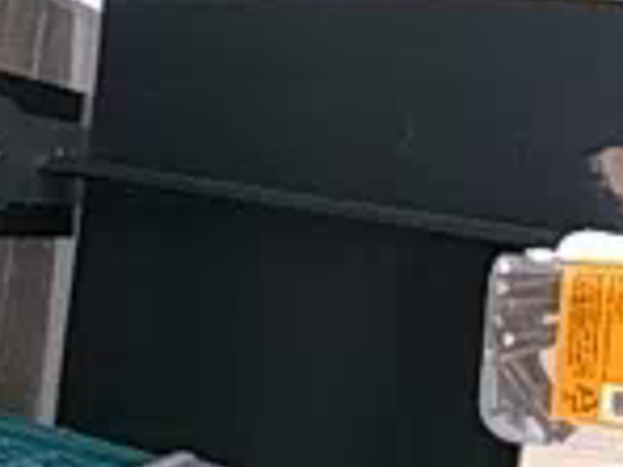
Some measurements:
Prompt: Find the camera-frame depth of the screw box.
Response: 28.0 cm.

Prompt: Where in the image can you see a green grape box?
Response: No green grape box visible.

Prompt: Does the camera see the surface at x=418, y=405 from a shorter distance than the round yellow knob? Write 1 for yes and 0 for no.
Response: No round yellow knob in this image.

